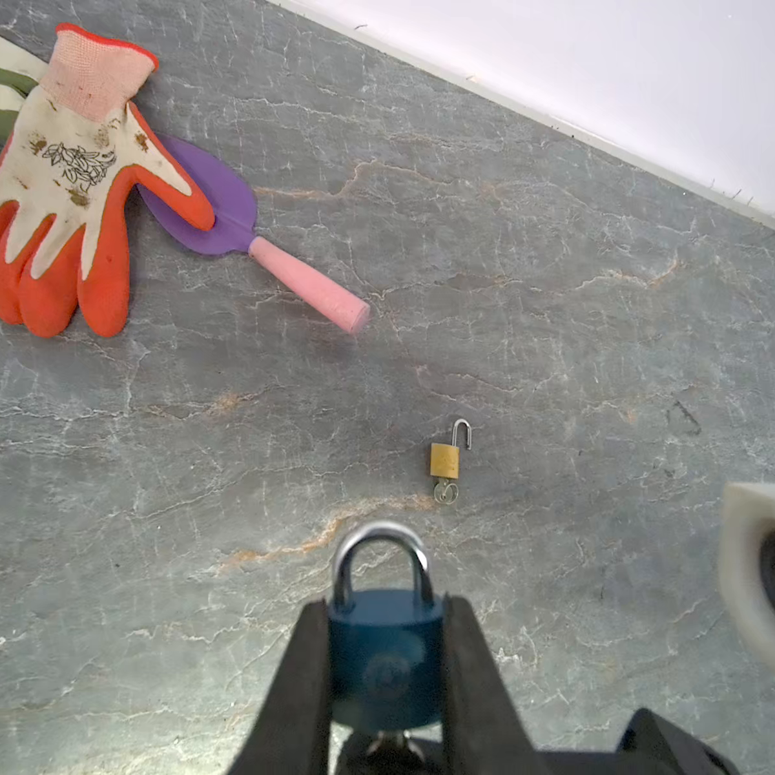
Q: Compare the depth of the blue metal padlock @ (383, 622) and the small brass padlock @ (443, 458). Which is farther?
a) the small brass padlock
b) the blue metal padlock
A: a
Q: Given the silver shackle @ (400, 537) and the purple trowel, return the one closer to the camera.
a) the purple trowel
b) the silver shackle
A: b
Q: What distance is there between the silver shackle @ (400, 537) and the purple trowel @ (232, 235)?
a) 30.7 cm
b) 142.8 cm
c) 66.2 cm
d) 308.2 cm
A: a
